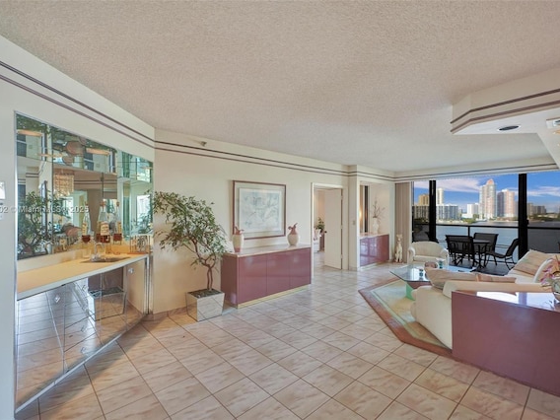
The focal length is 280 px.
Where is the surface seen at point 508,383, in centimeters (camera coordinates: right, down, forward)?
(195, 148, 238)

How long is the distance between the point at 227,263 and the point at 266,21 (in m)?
3.43

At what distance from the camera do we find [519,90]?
7.61ft

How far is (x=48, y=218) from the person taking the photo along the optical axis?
2.51 m

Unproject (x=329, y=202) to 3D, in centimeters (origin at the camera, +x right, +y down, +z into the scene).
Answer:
(129, -19, 719)

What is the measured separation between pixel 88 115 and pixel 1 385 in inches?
85.0

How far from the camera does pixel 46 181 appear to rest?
247 centimetres

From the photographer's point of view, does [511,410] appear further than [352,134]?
No

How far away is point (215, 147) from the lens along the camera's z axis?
173 inches

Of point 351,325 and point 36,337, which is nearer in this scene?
point 36,337

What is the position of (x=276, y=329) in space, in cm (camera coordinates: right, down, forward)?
(-5, 149, 345)

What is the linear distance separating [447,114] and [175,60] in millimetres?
2891

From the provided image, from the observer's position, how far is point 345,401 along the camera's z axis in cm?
215

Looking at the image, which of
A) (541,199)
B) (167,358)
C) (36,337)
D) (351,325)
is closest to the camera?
(36,337)

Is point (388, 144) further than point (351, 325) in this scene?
Yes

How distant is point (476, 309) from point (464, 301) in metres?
0.11

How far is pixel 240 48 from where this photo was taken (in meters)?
1.89

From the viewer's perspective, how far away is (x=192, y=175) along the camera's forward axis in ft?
13.6

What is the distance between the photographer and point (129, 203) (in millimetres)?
3538

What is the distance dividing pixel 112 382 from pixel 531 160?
25.6 ft

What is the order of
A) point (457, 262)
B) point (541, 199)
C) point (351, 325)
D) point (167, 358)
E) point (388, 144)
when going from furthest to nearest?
1. point (457, 262)
2. point (541, 199)
3. point (388, 144)
4. point (351, 325)
5. point (167, 358)

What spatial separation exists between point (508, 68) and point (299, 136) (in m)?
2.52

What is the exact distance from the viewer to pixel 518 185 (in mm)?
6390
